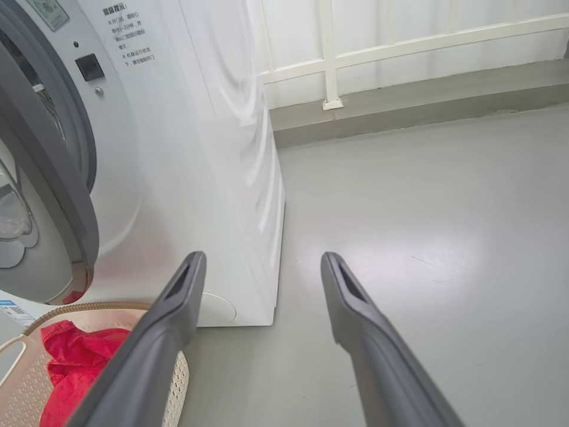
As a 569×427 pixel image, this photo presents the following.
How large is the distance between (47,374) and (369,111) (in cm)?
124.3

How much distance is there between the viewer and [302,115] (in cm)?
128.3

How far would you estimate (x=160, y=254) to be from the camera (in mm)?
430

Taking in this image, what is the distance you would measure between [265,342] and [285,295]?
11.9 cm

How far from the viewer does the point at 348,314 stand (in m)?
0.079

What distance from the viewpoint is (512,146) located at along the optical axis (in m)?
0.959

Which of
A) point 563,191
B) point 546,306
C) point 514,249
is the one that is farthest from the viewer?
point 563,191

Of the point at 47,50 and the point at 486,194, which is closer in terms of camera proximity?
the point at 47,50

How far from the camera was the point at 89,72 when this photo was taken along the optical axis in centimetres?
29.5

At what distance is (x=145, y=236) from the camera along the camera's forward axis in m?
0.407

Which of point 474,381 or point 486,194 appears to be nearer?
point 474,381

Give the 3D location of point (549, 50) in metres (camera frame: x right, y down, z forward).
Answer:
(1.017, -0.626, 1.217)

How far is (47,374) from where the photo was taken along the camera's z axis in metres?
0.465

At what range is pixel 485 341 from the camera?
0.493 meters

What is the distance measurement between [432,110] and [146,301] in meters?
1.152

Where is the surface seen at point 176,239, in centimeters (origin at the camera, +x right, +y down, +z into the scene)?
(-15.6, 3.7, 40.7)

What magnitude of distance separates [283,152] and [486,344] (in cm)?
94.6

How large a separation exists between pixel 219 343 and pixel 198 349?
0.140ft

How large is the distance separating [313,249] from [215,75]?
0.475 m

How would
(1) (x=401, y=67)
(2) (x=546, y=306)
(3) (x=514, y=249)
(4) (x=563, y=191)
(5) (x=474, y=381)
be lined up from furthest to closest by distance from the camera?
1. (1) (x=401, y=67)
2. (4) (x=563, y=191)
3. (3) (x=514, y=249)
4. (2) (x=546, y=306)
5. (5) (x=474, y=381)

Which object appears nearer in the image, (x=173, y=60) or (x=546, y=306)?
(x=173, y=60)

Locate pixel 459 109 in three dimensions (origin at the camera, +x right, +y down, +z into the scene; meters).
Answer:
(0.624, -0.373, 1.135)

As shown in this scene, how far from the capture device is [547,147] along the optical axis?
91.9 cm
